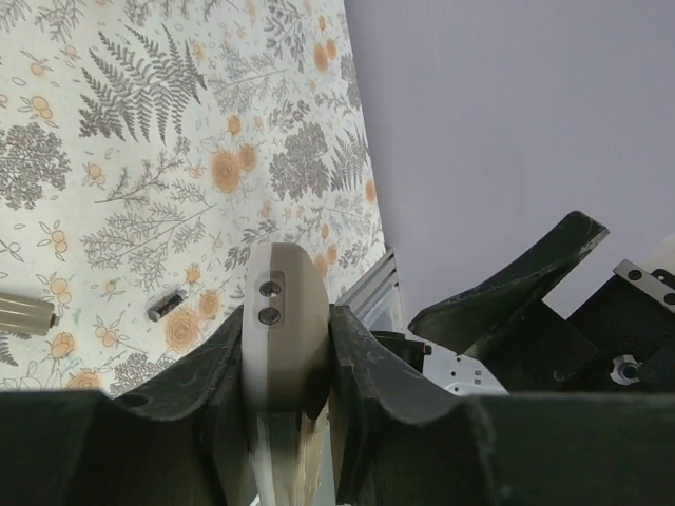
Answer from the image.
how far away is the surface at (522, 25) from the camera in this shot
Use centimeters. 65.3 cm.
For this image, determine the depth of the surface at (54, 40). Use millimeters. I'd say 318 mm.
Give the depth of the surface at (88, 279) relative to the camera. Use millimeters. Around 339 mm.
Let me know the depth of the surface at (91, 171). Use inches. 13.5 in from the camera.
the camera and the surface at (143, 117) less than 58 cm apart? yes
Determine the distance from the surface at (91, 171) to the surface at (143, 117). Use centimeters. Around 7.4 cm, point to point.
